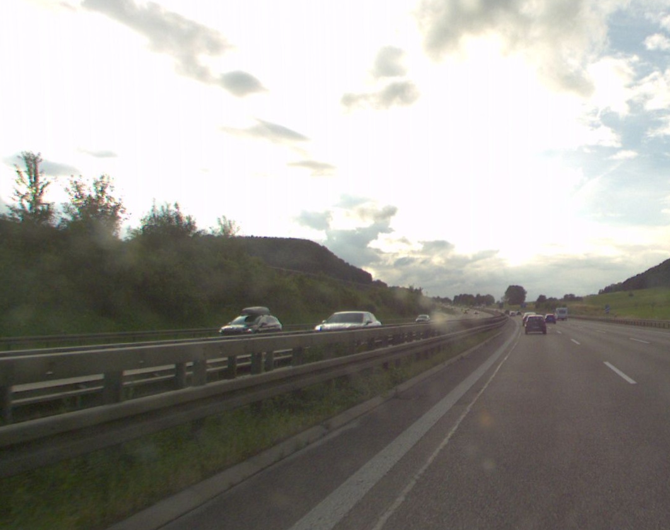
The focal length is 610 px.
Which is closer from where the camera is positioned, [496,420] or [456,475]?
[456,475]

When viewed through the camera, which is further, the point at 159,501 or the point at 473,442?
the point at 473,442

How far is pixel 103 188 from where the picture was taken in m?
53.0

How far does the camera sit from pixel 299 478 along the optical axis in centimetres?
595

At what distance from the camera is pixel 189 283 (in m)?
50.6

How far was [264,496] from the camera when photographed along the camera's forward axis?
5506mm

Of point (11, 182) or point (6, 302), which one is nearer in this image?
point (6, 302)

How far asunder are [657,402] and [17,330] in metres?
34.0

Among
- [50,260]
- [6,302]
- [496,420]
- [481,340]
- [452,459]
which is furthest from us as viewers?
[50,260]

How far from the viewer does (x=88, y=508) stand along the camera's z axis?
4949mm

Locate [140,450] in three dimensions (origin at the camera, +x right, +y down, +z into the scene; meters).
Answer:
(-1.65, 1.71, 6.42)

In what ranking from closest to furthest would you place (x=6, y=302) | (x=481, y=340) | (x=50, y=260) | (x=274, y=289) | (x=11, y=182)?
(x=481, y=340)
(x=6, y=302)
(x=50, y=260)
(x=11, y=182)
(x=274, y=289)

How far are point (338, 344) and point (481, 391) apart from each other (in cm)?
302

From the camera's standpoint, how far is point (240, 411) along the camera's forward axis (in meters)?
8.01

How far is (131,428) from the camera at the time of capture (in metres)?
5.67

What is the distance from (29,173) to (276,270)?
29341 mm

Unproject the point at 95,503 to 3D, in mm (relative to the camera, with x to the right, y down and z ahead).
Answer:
(-1603, 1715, 5101)

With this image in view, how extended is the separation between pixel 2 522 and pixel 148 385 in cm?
399

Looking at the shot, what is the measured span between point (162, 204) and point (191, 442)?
57.1 m

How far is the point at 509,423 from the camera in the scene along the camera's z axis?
814 cm

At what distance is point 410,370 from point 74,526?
1091cm

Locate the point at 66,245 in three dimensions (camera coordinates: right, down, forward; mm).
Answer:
(-14939, -929, 44443)

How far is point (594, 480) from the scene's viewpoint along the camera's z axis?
4929 mm
